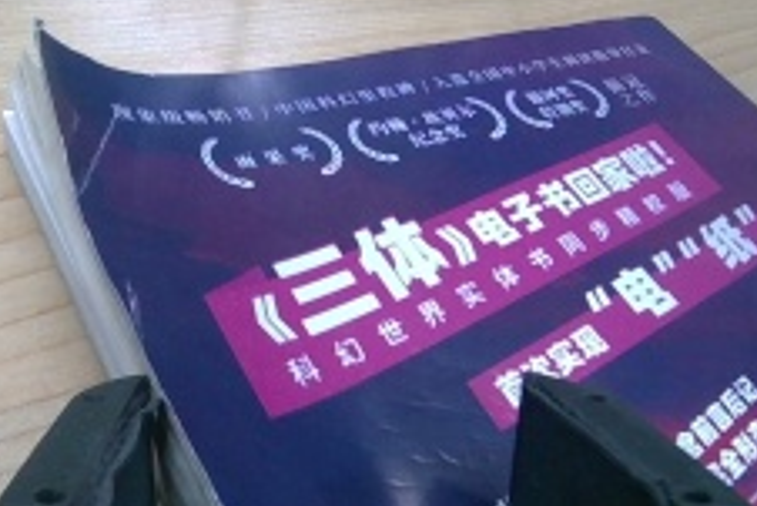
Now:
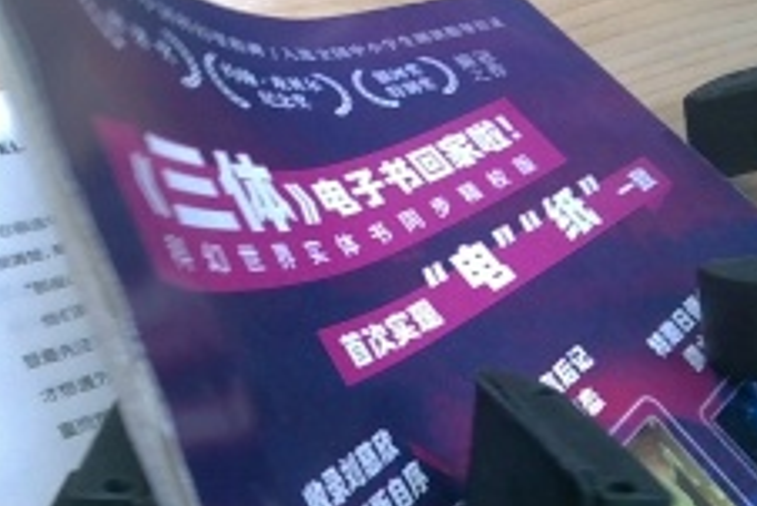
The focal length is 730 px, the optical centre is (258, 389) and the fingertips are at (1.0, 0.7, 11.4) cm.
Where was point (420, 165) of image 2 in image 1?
[577, 188]
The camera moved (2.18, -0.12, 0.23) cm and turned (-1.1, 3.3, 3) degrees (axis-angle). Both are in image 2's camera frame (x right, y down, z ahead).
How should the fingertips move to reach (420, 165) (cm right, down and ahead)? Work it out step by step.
Match in image 1: (577, 188)
Lens distortion: small
Corrected for the turn = (577, 188) rotated by (1.1, -3.3, -3) degrees = (519, 162)
Shift in x = 519 - 420 = 99 px
Pixels from centre = 519 - 258 = 261 px
Depth = (focal length * move right - pixels from centre * move ahead) / shift = (730 * 2.18 - 261 * 0.23) / 99 = (1591.4 - 60.03) / 99 = 1531.37 / 99 = 15.5 cm
Right of the camera = (x - centre x) * depth / focal length = (420 - 258) * 15.5 / 730 = 3.4 cm
Down from the camera = (y - centre y) * depth / focal length = (165 - 389) * 15.5 / 730 = -4.8 cm
From the fingertips = (right, down, depth) - fingertips = (3.4, -4.8, 15.5) - (1.0, 0.7, 11.4) = (2.4, -5.5, 4.1) cm
Would closing now pinch that exact spot? no
